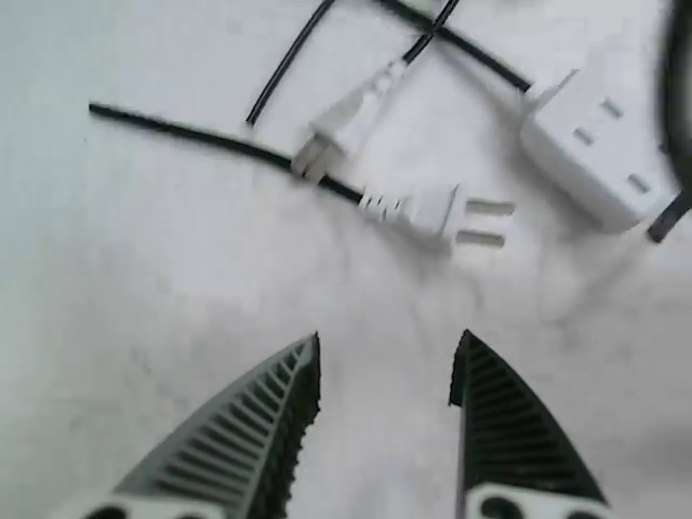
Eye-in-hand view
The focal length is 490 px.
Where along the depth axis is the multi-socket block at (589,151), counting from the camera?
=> 5.7 inches
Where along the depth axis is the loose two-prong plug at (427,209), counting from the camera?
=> 6.0 inches
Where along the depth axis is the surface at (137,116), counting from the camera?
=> 7.2 inches
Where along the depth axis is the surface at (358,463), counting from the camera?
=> 6.1 inches
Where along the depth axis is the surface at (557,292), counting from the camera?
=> 5.9 inches
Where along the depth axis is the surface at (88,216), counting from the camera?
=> 7.2 inches
